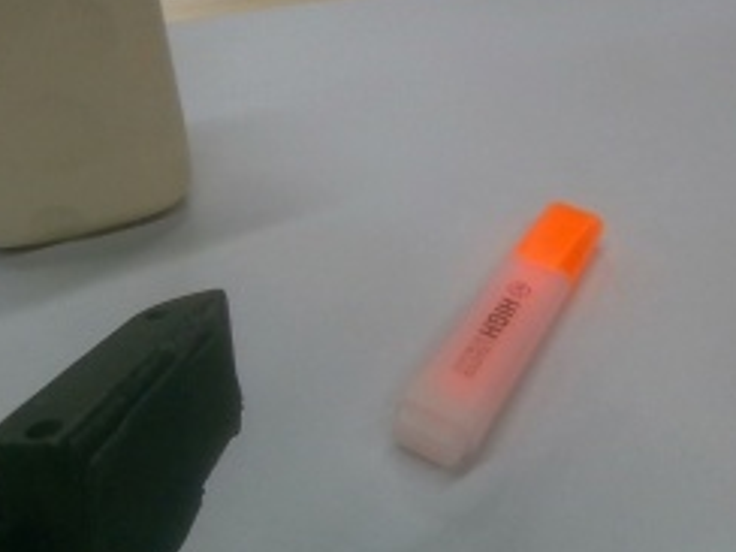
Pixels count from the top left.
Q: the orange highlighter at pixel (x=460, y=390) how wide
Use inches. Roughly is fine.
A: 1 inch.
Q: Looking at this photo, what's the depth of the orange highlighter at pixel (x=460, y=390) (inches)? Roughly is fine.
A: 7 inches.
